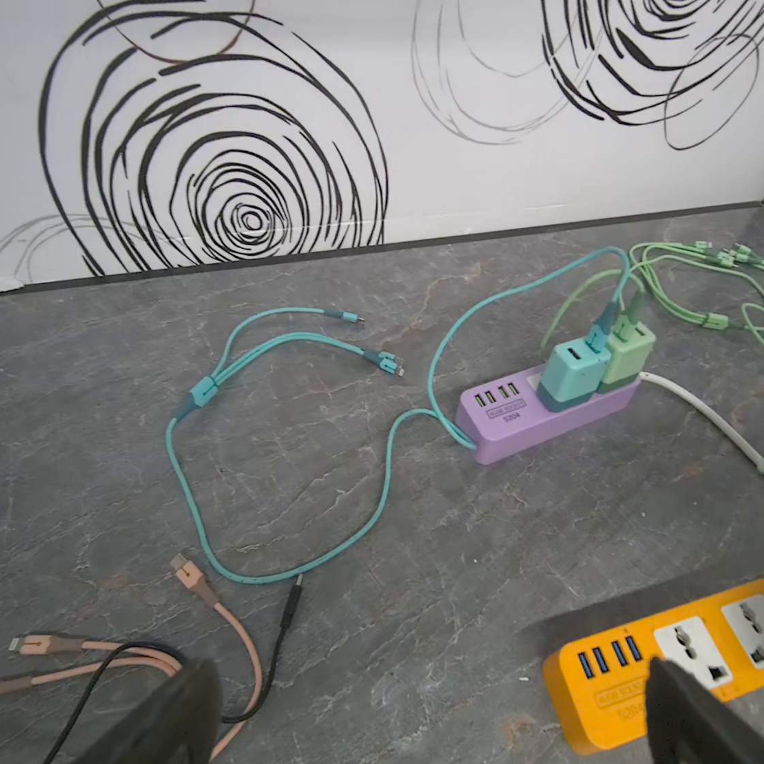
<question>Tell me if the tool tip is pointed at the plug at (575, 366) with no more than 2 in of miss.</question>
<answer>no</answer>
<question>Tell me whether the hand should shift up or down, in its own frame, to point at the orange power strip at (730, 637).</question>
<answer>down</answer>
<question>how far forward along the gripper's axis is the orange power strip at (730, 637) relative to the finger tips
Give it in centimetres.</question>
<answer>12.5 cm</answer>
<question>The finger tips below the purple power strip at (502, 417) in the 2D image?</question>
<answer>yes</answer>
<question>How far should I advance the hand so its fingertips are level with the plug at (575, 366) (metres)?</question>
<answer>0.241 m</answer>
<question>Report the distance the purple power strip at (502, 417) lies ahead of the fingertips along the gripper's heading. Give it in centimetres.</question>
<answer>25.1 cm</answer>
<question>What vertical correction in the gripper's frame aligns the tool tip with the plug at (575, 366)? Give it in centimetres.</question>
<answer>down by 2.8 cm</answer>
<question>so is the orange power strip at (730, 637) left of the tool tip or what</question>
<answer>no</answer>
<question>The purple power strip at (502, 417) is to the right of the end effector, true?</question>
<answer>yes</answer>
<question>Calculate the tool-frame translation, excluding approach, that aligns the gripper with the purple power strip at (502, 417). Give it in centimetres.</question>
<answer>right by 5.8 cm and down by 7.0 cm</answer>
